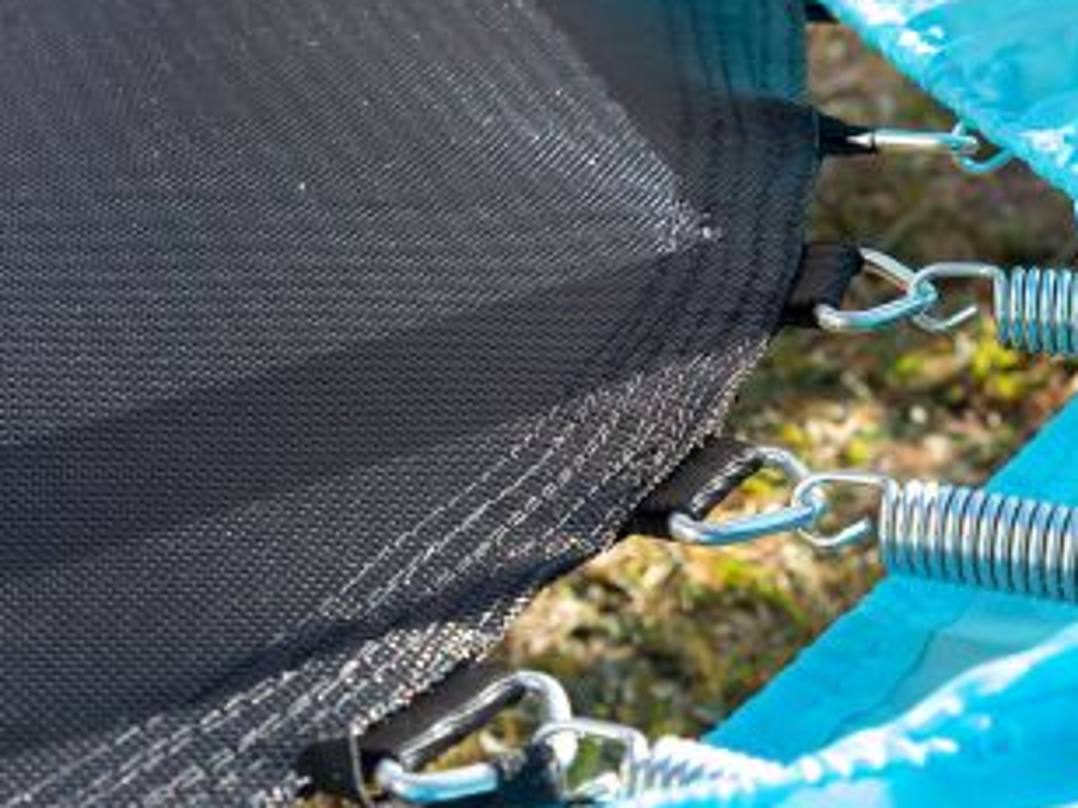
The metal coil spring at <1041, 547> is how far from the camera, in centimeters? Answer: 88.5 centimeters
